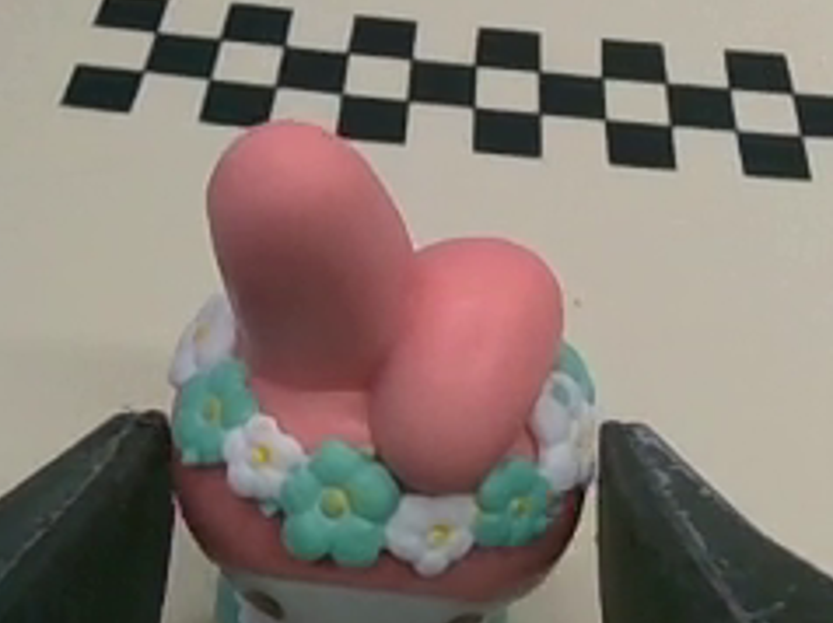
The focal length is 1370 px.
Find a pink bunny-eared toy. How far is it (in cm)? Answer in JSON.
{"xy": [383, 418], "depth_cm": 12.3}
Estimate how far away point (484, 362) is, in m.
0.123
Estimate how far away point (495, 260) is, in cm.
13.0
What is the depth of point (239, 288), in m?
0.120
